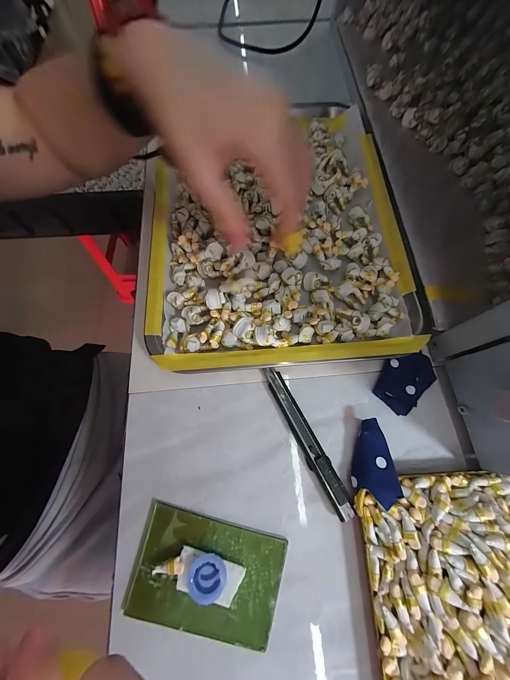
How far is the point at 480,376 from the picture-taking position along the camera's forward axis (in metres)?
0.18

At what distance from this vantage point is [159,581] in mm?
177

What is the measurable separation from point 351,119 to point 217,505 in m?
0.46

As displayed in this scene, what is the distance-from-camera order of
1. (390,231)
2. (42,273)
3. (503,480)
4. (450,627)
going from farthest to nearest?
(42,273)
(390,231)
(503,480)
(450,627)

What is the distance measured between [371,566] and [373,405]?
0.11m

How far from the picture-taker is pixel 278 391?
22.0 cm

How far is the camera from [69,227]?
585 millimetres

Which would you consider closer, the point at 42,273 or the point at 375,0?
the point at 375,0

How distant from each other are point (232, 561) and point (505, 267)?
1.115ft

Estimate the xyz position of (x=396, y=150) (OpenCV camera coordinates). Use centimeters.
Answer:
(17.1, -23.0, 29.8)

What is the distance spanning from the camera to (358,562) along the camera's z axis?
181 mm

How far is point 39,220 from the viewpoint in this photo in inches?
22.04

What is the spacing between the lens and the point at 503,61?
338mm

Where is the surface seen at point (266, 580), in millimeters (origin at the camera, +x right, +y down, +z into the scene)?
(8, 172, 176)

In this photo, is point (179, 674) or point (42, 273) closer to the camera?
point (179, 674)

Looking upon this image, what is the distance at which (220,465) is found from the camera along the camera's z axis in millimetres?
205

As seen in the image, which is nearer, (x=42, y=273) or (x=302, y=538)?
(x=302, y=538)

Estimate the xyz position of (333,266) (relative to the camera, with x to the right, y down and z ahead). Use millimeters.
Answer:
(80, -75, 250)

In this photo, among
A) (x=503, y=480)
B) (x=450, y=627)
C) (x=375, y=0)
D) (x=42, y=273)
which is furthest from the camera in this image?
(x=42, y=273)

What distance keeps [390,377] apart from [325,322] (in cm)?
7.7

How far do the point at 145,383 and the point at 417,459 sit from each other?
24.7 cm

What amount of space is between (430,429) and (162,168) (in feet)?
1.26

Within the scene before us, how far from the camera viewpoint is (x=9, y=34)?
1.31m
